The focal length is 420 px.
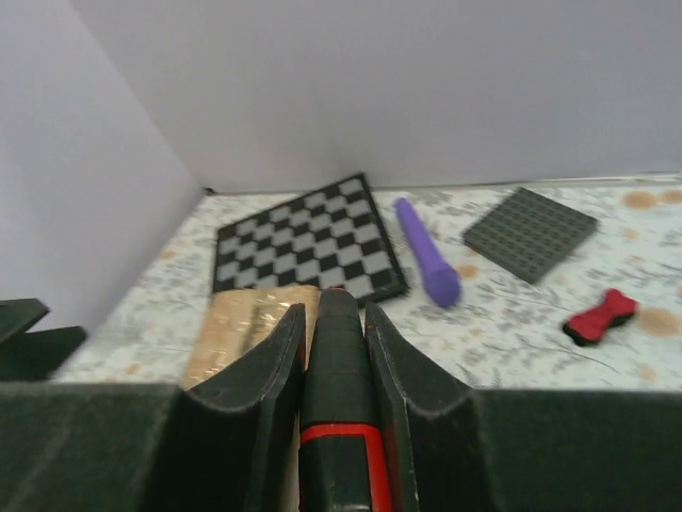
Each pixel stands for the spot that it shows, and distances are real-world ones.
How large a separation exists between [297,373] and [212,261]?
70.3 cm

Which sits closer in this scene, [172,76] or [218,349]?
[218,349]

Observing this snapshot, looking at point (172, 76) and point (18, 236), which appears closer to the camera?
point (18, 236)

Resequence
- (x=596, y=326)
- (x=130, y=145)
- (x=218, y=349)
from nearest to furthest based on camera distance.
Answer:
1. (x=218, y=349)
2. (x=596, y=326)
3. (x=130, y=145)

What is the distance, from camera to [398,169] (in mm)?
770

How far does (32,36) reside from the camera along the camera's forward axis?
69.3 cm

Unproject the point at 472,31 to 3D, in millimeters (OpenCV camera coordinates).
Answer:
(175, -305, 552)

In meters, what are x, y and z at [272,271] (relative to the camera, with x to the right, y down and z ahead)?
(-0.114, 0.018, 0.693)

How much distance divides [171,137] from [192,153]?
56 mm

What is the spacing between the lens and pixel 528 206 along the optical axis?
603 mm

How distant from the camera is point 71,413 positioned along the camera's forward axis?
32mm

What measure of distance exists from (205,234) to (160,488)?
889 millimetres

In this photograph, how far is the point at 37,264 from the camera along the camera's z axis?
28.22 inches

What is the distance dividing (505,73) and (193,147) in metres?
0.66

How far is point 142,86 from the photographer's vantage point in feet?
2.76

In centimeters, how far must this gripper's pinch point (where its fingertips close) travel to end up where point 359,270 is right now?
48.1

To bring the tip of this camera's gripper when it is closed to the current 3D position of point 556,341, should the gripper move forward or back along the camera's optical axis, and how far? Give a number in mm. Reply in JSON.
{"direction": "forward", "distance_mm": 327}

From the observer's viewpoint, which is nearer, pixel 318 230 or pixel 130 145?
pixel 318 230

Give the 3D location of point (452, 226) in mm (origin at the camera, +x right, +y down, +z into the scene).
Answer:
(174, -53, 657)

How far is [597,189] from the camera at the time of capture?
0.61 metres

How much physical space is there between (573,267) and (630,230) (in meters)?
0.09

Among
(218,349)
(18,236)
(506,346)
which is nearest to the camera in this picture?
(218,349)

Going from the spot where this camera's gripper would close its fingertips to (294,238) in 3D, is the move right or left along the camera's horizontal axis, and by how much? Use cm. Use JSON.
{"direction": "left", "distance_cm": 8.0}

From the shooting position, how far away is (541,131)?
62.1 cm

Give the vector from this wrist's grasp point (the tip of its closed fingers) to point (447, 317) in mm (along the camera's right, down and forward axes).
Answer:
(140, 55, 399)

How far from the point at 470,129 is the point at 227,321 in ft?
1.64

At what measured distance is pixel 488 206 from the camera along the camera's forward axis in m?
0.66
